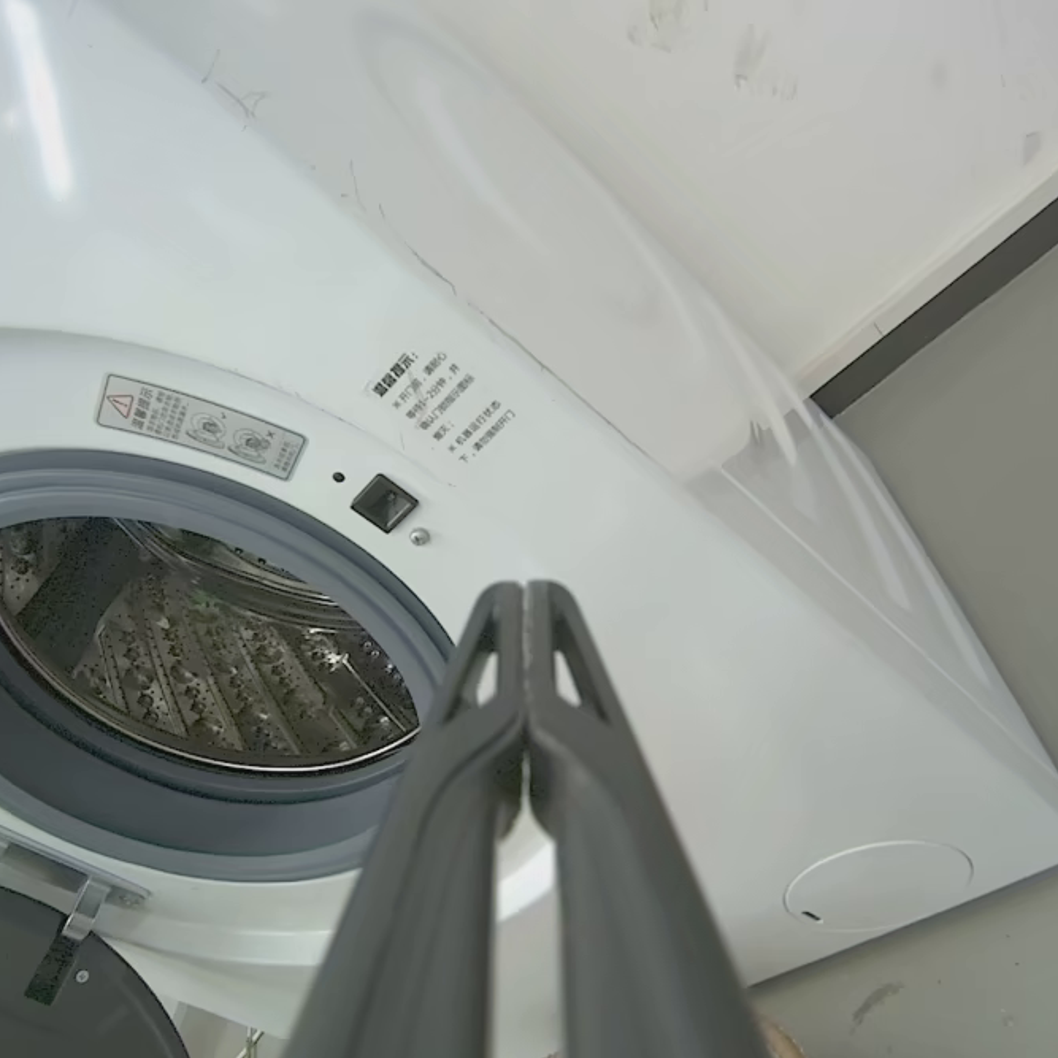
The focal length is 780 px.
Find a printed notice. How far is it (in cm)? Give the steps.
Pixel: (141, 408)
Edge pixels: (102, 397), (298, 455)
Apparent size = sqrt((298 - 102)^2 + (455 - 397)^2) = 204 px
Physical size ≈ 8.0 cm
Depth = focal length * physical size / apparent size = 780 * 8.0 / 204 = 30.6 cm
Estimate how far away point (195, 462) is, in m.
0.331
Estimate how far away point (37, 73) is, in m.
0.226
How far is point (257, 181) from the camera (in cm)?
24.2
